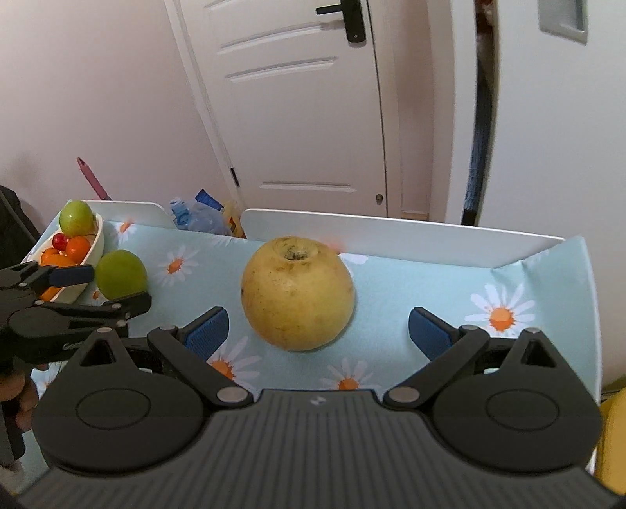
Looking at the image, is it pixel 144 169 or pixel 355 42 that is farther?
pixel 144 169

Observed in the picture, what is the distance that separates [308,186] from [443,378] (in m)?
1.324

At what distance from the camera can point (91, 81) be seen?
0.661 metres

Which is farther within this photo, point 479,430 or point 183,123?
point 183,123

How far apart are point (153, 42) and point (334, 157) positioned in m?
0.941

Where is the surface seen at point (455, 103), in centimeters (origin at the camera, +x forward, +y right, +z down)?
(19.5, 11.0, -10.9)

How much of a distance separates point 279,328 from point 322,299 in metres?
0.030

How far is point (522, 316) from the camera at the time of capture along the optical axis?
160mm

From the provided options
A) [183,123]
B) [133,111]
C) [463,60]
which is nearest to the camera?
[463,60]

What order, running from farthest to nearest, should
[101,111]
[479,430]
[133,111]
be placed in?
[133,111], [101,111], [479,430]

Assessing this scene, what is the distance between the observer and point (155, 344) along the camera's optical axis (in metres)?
0.074

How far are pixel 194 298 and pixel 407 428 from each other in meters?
0.225

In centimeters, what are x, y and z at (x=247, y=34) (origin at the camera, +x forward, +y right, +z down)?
(89.6, -26.6, -79.2)

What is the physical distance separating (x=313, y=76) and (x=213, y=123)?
0.563 meters

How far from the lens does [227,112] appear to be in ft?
3.877

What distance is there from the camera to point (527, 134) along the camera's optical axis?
0.182 metres

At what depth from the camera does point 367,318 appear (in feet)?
0.634

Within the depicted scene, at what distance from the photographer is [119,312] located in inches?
6.42

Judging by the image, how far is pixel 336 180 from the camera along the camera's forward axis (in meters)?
1.276

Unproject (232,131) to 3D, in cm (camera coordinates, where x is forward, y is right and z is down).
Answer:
(125.1, -38.6, -50.3)

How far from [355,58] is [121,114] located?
0.870 m

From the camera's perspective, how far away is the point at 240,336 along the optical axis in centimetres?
20.0
